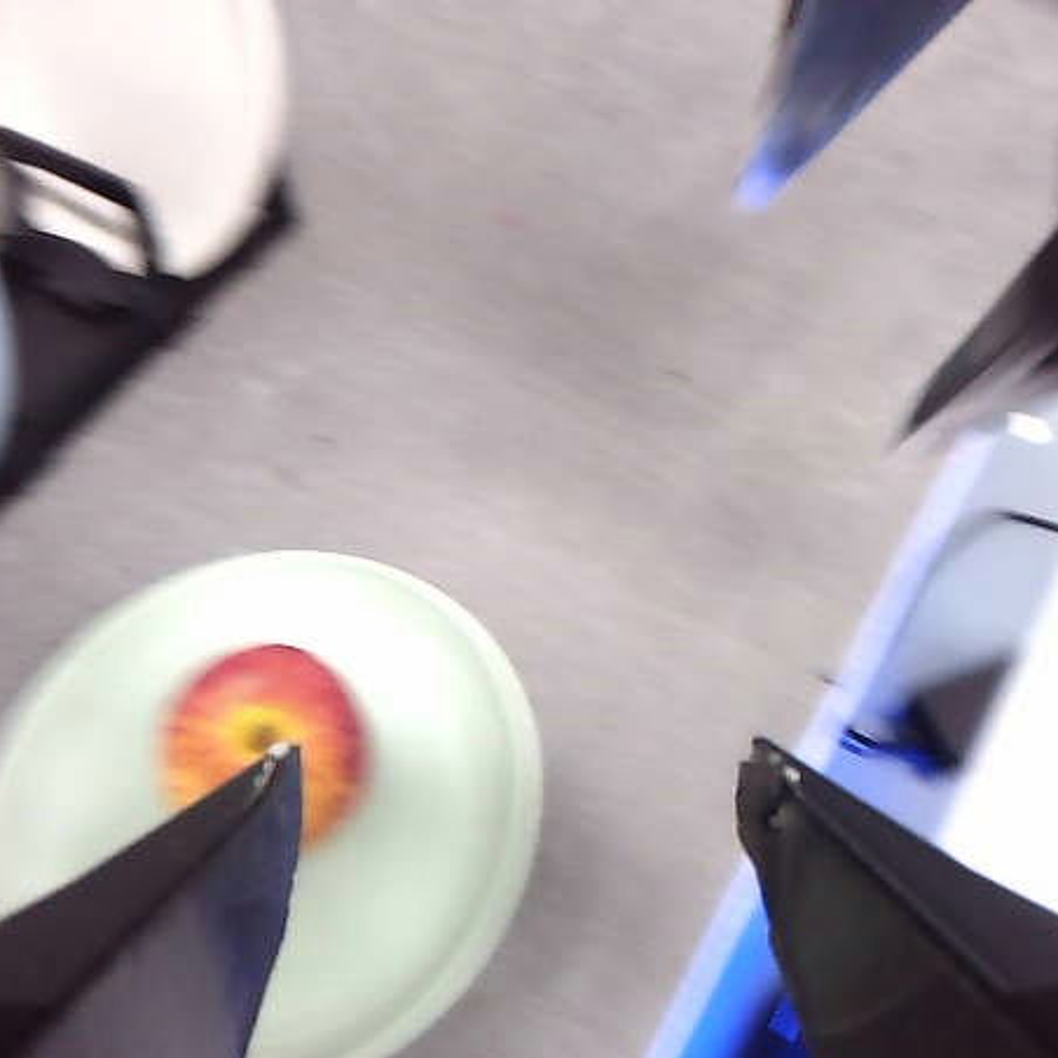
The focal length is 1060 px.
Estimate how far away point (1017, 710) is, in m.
0.393
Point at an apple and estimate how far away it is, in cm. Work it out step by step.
Pixel: (263, 696)
Edges: (171, 707), (366, 766)
Apparent span = √((366 - 171)² + (766 - 707)²) = 204 px
Actual span ≈ 7.1 cm
Distance from the camera = focal length × actual span / apparent span = 1060 × 7.1 / 204 = 36.9 cm
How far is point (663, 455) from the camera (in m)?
0.465
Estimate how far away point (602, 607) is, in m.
0.432
